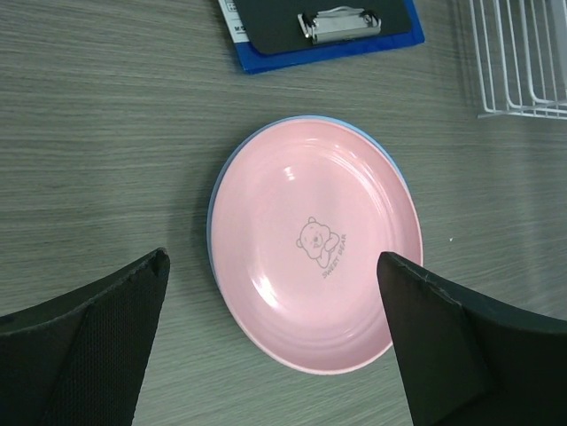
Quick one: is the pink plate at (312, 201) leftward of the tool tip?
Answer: no
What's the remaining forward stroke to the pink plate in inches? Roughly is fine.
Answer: 5 inches
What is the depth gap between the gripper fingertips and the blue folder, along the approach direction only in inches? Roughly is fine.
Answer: 8 inches
